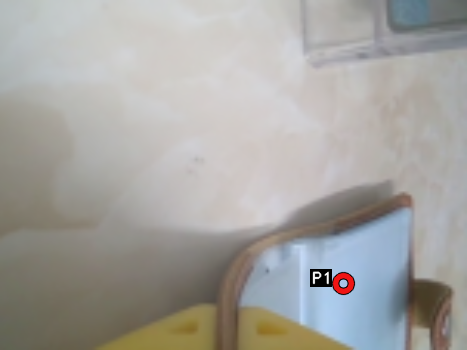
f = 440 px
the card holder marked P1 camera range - 6.1 inches.
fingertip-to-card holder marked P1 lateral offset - 1.6 inches to the right.
